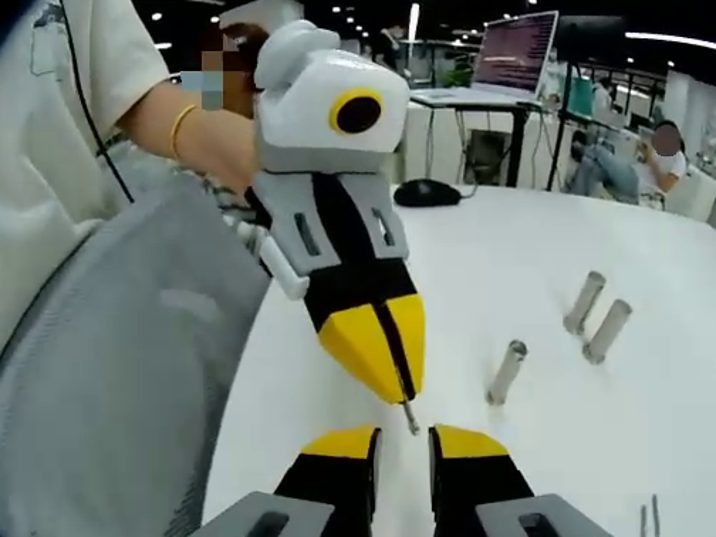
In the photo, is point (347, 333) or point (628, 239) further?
point (628, 239)

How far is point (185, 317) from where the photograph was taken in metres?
0.242

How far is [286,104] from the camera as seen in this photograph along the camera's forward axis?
0.120 meters

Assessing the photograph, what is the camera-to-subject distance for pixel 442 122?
1729mm

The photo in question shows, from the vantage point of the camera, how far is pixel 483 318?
0.868 ft

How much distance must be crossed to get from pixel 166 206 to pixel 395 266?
9.40 inches

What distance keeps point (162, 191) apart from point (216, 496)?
0.270m

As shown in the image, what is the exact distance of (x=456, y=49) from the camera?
3.914m

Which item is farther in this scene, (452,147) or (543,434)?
(452,147)

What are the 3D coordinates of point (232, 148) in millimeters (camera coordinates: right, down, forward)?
(-94, -89, 197)

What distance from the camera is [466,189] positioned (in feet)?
1.702

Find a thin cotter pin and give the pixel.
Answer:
[409,418]

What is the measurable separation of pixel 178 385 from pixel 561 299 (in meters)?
0.389

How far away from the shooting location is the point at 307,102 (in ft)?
0.393

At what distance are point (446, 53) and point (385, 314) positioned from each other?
5511 millimetres

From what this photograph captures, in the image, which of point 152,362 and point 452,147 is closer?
point 152,362

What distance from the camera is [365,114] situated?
0.429ft

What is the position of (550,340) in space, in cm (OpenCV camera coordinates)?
(17.7, 6.4, 23.2)
